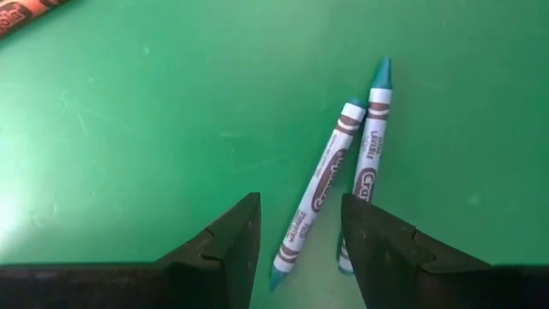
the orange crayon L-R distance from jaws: 111 mm left.
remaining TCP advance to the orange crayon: 24 mm.
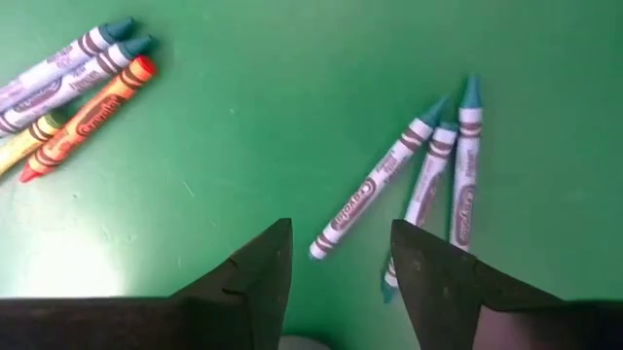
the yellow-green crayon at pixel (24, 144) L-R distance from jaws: 142 mm left.
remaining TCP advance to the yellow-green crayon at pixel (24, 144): 41 mm.
